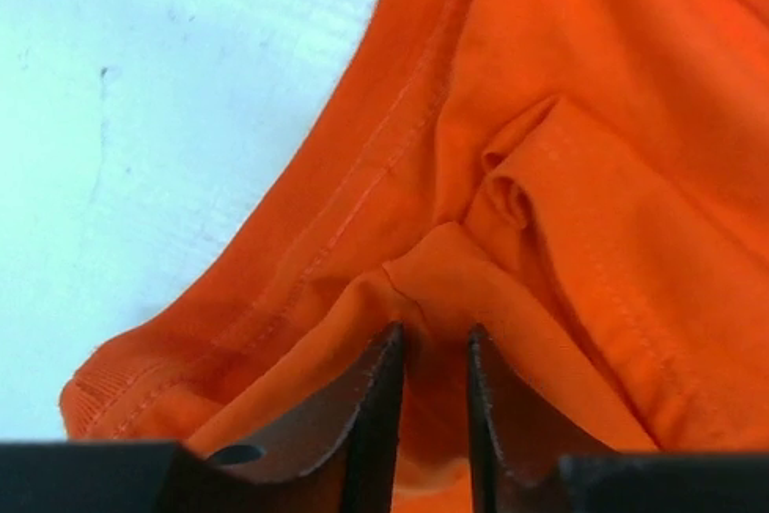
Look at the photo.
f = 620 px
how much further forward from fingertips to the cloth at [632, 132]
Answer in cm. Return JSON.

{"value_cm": 5.1}

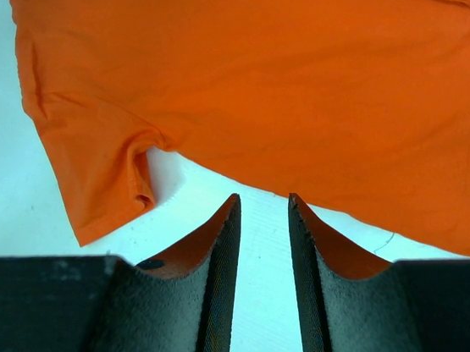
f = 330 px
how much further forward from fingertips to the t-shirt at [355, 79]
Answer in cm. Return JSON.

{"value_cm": 17.0}

